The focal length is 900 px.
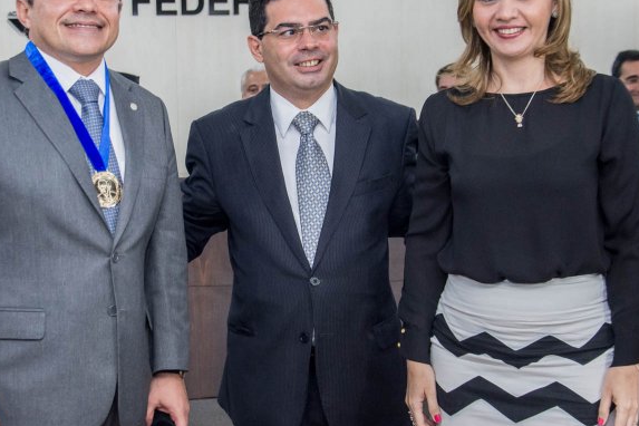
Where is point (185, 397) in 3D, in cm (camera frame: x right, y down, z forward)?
(-32, 44, 216)

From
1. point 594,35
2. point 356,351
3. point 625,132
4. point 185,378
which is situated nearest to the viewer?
point 625,132

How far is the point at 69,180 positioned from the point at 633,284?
3.95 feet

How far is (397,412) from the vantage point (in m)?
2.41

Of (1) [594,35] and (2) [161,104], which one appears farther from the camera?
(1) [594,35]

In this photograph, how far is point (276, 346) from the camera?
2.32m

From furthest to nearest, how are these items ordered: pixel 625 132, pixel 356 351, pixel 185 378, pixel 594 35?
pixel 594 35 > pixel 185 378 > pixel 356 351 > pixel 625 132

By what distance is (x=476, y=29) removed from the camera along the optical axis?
208cm

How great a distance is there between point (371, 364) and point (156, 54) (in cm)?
625

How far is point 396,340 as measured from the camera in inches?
96.2

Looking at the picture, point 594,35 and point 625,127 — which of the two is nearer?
point 625,127

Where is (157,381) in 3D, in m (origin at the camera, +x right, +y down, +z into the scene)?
(-0.38, 0.40, 2.10)

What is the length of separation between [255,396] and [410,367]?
0.45 metres

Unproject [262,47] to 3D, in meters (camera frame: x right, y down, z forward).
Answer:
(-0.16, -0.46, 2.50)

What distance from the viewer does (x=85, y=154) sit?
1.90 m

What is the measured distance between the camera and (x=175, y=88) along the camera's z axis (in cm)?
816

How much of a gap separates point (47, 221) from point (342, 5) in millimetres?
6773

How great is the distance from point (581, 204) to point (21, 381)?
122cm

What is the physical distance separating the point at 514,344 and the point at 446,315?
0.18m

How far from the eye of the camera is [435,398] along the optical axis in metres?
2.09

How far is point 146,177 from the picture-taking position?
2015mm

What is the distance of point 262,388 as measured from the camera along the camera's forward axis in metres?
2.33

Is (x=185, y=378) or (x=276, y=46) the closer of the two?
(x=276, y=46)
